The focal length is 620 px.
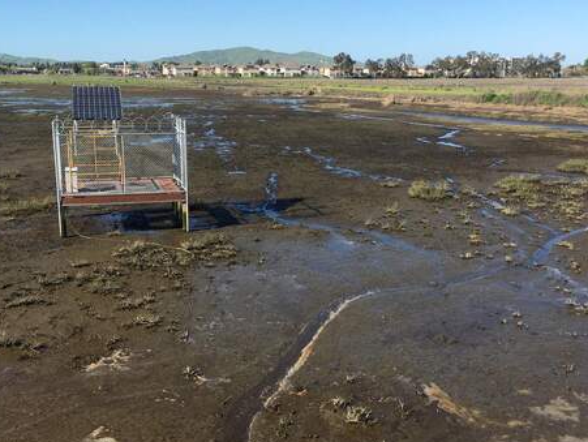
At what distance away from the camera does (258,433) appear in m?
7.21

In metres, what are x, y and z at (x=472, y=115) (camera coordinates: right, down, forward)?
(17.81, -10.50, 62.82)

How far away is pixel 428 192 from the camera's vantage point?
22018mm

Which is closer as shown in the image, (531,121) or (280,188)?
(280,188)

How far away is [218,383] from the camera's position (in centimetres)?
832

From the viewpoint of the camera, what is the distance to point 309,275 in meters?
13.0

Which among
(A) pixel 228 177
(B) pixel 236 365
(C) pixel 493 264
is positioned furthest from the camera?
(A) pixel 228 177

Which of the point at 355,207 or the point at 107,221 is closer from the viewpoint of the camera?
the point at 107,221

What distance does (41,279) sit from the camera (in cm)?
1198

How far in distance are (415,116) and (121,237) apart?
49186 mm

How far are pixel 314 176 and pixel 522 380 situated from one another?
1760cm

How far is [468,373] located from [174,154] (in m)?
11.7

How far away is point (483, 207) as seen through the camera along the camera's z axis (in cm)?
2048

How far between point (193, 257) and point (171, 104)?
2319 inches

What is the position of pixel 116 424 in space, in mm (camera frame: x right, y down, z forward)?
(-2127, 2439, 7260)

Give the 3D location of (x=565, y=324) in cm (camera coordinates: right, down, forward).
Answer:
(477, 182, 1095)

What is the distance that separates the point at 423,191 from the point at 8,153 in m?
20.5

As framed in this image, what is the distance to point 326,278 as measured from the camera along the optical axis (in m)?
12.9

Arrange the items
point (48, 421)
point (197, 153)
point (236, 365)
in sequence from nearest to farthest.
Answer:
point (48, 421)
point (236, 365)
point (197, 153)

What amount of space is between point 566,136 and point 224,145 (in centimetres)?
2490

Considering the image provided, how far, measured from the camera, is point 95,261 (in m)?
13.3

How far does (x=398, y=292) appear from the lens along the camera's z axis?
40.2 feet
